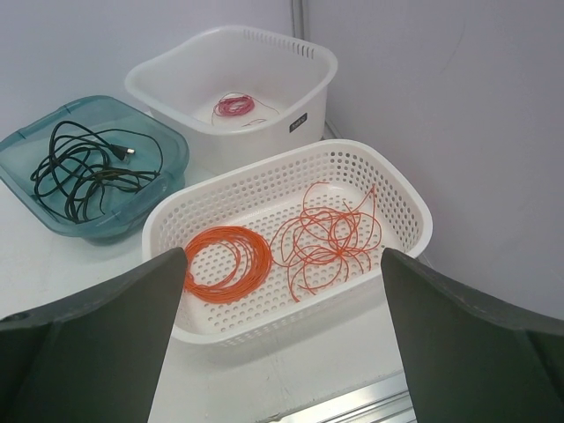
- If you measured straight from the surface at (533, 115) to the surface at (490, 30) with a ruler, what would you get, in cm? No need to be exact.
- about 9 centimetres
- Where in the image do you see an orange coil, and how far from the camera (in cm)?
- (225, 263), 51 centimetres
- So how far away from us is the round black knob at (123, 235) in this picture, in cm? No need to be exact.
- no round black knob in this image
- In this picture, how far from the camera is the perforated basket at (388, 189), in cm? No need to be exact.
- about 50 centimetres
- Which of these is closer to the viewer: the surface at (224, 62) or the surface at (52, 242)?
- the surface at (52, 242)
